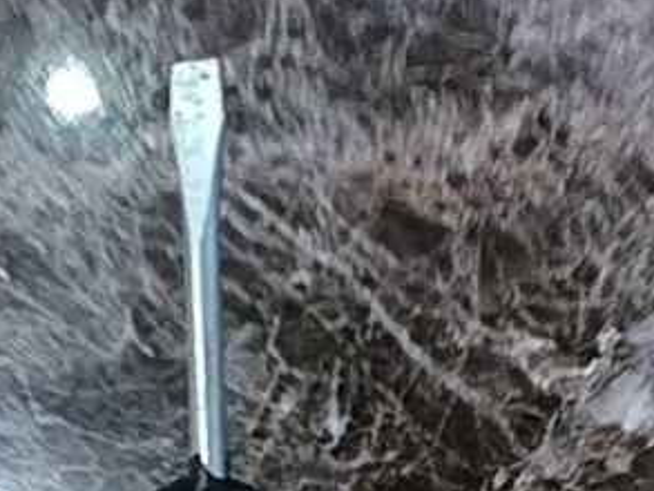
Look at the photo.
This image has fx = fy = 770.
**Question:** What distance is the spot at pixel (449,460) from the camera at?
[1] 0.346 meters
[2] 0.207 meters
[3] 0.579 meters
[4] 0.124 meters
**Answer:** [4]

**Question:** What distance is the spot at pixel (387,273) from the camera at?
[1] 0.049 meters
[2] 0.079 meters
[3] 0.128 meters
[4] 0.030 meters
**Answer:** [3]

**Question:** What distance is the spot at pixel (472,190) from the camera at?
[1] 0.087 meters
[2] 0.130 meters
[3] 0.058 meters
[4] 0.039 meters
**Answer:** [2]

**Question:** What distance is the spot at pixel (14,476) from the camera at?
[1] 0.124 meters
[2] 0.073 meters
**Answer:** [1]

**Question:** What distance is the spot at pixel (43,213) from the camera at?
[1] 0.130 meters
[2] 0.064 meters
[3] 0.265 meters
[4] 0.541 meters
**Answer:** [1]

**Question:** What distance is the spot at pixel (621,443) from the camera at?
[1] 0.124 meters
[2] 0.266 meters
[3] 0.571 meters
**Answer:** [1]

